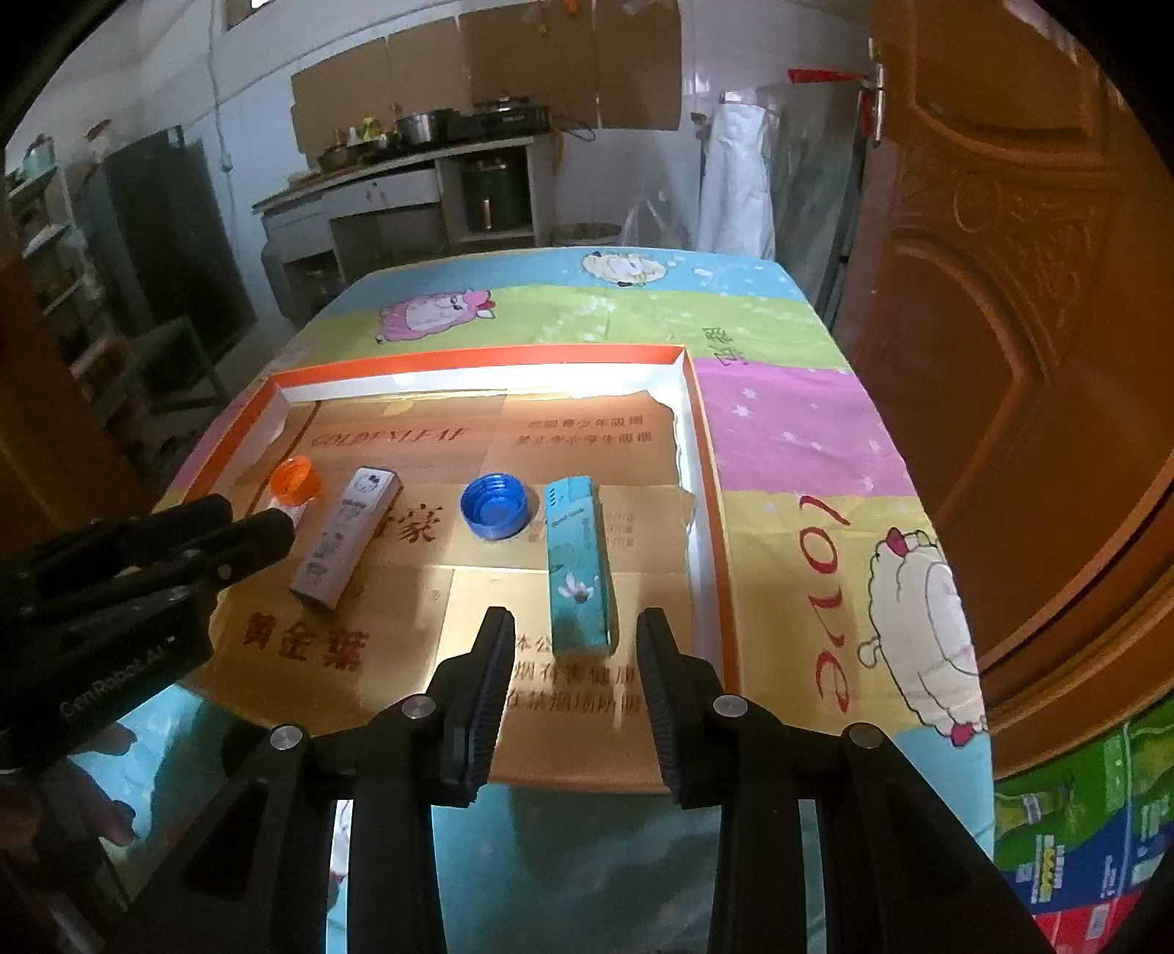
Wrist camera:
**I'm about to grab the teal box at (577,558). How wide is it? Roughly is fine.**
2 cm.

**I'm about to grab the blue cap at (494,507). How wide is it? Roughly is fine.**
3 cm.

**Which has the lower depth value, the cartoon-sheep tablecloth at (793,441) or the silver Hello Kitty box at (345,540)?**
The silver Hello Kitty box.

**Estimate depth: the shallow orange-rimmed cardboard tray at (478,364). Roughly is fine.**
27 cm.

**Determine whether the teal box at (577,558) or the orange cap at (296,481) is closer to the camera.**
The teal box.

